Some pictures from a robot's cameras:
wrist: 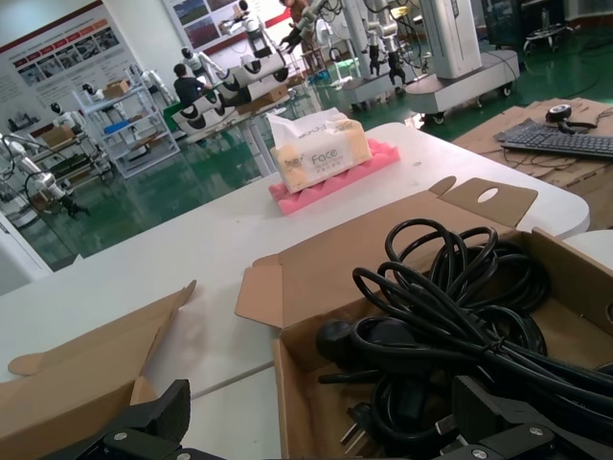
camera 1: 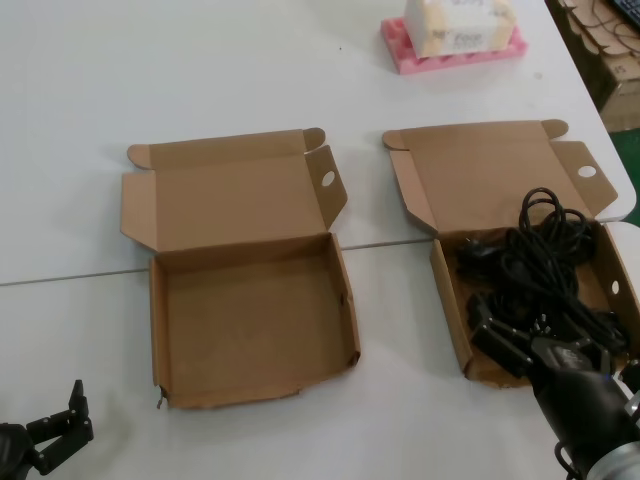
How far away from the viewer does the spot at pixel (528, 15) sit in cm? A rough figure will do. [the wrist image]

295 centimeters

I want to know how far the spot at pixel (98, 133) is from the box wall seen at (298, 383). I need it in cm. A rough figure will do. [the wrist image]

617 centimeters

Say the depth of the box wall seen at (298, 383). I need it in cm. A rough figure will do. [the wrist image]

31 centimeters

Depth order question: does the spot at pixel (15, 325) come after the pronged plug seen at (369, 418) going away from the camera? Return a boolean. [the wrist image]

true

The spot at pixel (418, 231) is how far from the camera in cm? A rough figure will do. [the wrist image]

39 centimeters

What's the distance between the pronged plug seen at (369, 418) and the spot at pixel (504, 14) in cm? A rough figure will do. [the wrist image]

381 centimeters

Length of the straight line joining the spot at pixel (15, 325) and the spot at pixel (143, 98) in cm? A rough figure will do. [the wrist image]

547 centimeters

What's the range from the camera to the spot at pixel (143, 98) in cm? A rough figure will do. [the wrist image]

540 centimeters

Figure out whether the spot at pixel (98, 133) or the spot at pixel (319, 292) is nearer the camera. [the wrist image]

the spot at pixel (319, 292)

